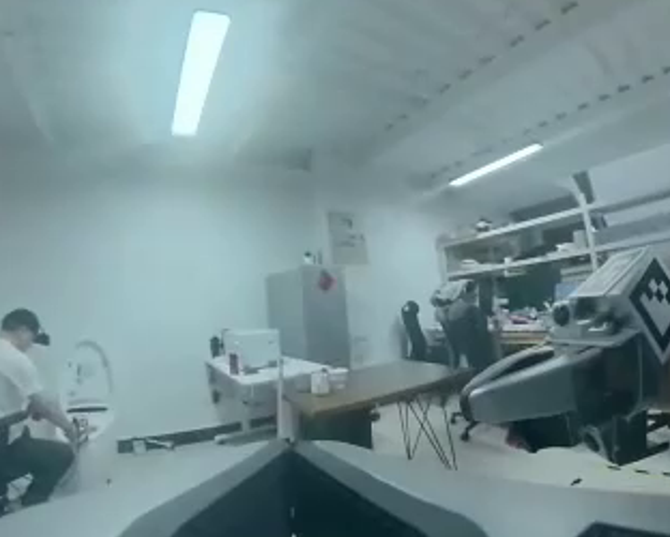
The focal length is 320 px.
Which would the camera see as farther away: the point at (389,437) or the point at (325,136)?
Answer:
the point at (325,136)
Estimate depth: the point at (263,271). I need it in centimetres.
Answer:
approximately 295 centimeters
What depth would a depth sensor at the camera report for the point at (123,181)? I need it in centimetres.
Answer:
approximately 262 centimeters
